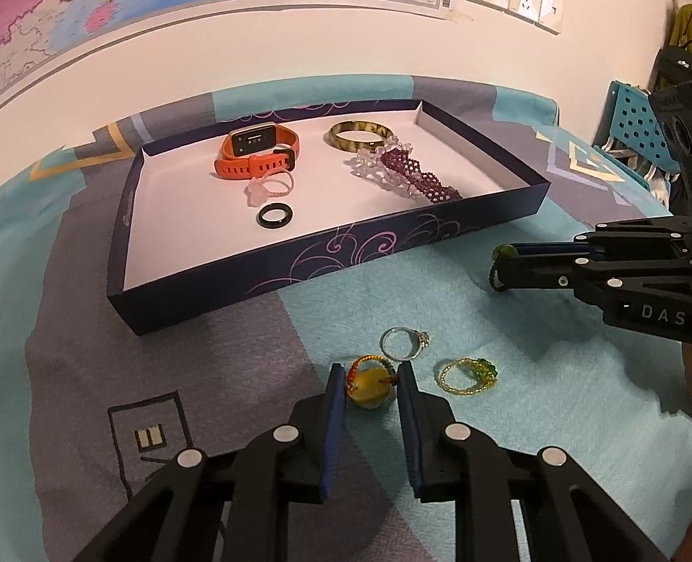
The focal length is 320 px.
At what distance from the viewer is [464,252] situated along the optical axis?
18.9 cm

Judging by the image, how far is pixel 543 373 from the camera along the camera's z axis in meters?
0.133

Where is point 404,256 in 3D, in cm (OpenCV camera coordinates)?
(3.4, -1.4, 18.4)

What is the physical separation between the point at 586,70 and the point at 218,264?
2.728ft

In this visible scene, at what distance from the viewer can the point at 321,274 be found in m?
0.170

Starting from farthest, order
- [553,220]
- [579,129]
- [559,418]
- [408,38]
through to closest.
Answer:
[579,129]
[408,38]
[553,220]
[559,418]

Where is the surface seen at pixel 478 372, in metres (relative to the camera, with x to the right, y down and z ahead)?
(0.061, 0.042, 0.134)

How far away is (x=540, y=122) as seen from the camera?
0.486 metres

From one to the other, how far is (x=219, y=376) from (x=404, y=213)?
0.120 metres

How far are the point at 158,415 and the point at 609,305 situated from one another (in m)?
0.198

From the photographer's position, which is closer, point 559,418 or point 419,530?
point 419,530

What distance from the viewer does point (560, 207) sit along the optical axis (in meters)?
0.241

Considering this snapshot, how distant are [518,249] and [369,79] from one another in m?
0.307

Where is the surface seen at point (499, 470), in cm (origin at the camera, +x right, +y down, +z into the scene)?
(3.5, 4.5, 5.9)

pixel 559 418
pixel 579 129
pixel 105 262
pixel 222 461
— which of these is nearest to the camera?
pixel 222 461

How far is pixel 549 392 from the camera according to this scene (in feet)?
0.416

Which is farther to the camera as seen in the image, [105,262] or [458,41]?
[458,41]

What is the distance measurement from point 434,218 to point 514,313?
0.231 ft

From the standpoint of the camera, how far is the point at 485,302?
0.164 meters

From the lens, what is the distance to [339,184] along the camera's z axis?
230mm

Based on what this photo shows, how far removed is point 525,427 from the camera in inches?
4.55

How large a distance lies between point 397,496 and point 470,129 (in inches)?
11.91

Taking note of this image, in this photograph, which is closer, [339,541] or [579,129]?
[339,541]
